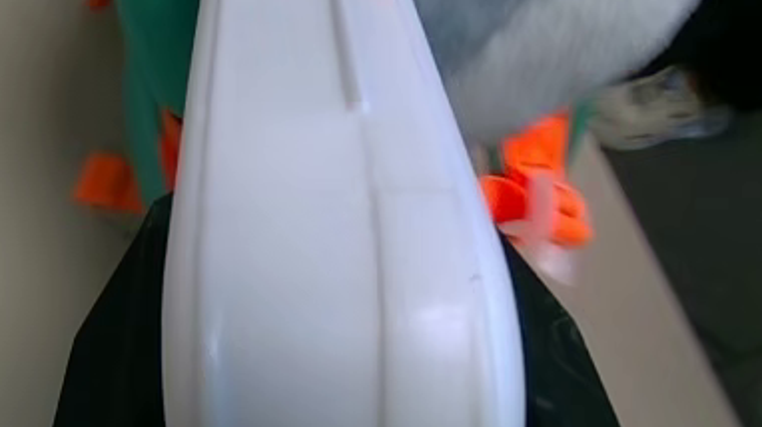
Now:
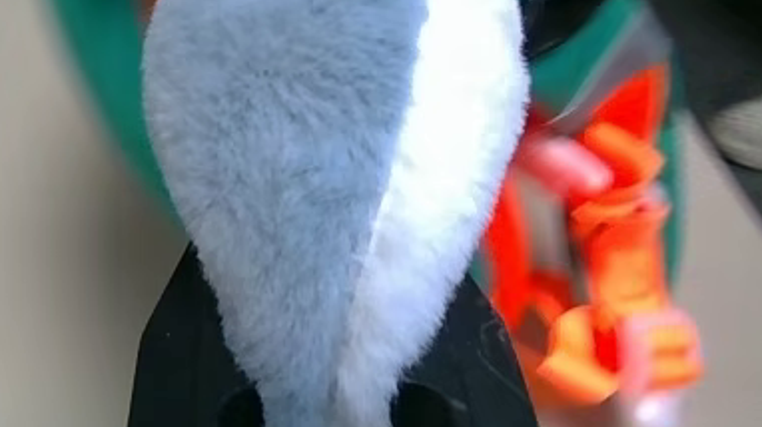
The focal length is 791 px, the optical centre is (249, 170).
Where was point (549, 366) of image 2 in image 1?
hidden
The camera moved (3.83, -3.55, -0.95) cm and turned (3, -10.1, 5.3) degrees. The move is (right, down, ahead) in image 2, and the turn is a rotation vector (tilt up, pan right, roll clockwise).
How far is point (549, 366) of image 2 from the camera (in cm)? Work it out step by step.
Match in image 1: hidden, so can't triangulate
Depth by eye ≈ 25.7 cm
